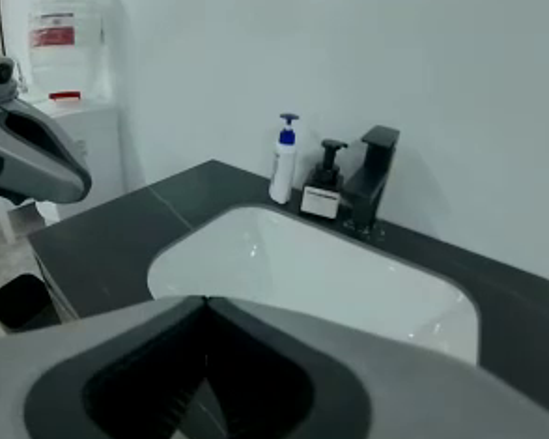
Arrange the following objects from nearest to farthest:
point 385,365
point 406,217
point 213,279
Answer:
point 385,365
point 213,279
point 406,217

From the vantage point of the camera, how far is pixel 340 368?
0.230 feet

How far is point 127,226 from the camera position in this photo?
437mm

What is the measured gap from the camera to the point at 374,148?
0.44 meters

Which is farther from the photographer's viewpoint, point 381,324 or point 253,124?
point 253,124

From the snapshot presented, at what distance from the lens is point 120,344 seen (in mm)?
68

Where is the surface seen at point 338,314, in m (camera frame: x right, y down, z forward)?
(0.114, 0.166, 0.508)

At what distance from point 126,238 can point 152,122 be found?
0.52m

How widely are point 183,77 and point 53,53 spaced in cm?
47.7

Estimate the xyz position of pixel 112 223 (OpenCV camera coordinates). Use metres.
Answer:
(-0.272, 0.016, 0.435)

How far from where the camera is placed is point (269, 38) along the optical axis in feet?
1.63

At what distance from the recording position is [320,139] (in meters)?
0.55

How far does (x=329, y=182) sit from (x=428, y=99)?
0.22 m

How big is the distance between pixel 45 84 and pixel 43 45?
137 mm

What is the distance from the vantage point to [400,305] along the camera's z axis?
0.47m

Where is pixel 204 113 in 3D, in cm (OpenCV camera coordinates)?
(-17.3, -26.8, 66.3)

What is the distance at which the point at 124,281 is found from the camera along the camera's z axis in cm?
34.5

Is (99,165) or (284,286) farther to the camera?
(99,165)

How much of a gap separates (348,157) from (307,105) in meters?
0.13

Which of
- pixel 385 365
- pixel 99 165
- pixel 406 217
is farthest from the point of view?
pixel 99 165

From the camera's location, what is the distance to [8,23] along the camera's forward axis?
126.7 cm

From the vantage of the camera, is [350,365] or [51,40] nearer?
[350,365]

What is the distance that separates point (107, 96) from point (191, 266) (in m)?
0.80
